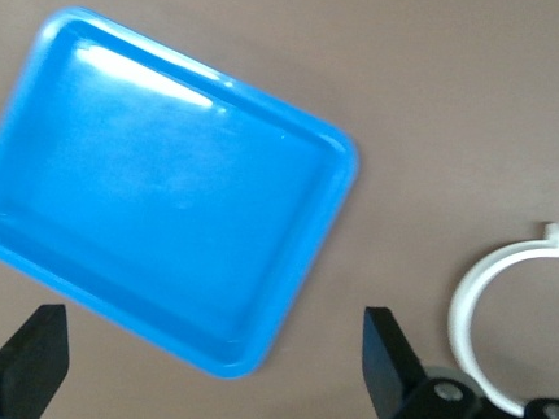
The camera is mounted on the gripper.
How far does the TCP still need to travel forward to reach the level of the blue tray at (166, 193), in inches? 13.7 in
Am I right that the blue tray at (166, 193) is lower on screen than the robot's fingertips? No
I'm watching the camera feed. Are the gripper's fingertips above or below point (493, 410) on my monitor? Above
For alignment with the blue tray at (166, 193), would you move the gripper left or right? Left
